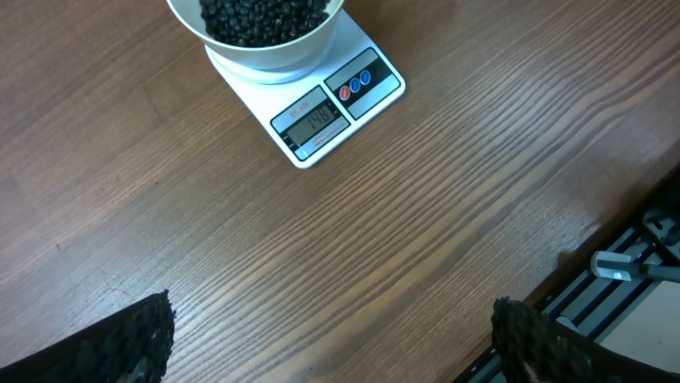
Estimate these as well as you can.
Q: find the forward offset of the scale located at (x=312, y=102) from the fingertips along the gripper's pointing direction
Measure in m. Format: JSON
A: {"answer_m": 0.298}
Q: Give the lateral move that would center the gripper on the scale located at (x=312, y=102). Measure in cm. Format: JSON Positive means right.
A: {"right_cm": -3.0}
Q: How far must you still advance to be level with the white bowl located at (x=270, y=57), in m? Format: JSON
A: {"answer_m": 0.251}
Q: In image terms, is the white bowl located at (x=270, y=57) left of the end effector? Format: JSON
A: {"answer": true}
